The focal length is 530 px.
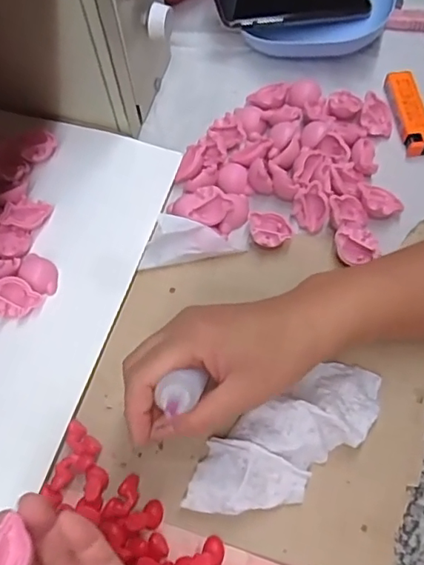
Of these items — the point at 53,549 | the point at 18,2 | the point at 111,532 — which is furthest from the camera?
the point at 18,2

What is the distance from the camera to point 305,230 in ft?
1.385

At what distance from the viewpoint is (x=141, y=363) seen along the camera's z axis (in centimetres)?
29.9

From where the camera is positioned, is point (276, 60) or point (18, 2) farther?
point (276, 60)

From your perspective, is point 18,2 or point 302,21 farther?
point 302,21

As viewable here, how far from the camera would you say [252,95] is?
1.550ft

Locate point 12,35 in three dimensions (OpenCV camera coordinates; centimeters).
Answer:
(-14.6, -18.1, 40.0)

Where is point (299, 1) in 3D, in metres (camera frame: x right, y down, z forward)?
(0.082, -0.264, 0.527)

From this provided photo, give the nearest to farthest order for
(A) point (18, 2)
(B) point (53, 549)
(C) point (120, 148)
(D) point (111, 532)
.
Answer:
(B) point (53, 549) < (D) point (111, 532) < (A) point (18, 2) < (C) point (120, 148)

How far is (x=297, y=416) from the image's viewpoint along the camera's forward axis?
0.334m

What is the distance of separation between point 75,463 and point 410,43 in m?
0.453

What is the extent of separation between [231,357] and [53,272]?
167mm

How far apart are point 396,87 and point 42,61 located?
0.948ft

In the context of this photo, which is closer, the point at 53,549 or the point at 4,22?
the point at 53,549

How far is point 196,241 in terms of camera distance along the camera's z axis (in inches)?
15.99

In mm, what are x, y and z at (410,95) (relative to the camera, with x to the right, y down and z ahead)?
(163, -153, 458)

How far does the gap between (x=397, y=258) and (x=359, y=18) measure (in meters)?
0.260

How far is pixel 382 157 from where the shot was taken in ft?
1.461

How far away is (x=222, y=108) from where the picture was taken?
489 millimetres

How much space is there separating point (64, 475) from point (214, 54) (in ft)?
1.288

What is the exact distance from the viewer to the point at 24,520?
0.763 feet

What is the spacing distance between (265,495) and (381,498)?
0.247 ft

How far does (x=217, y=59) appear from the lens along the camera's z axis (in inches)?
20.09
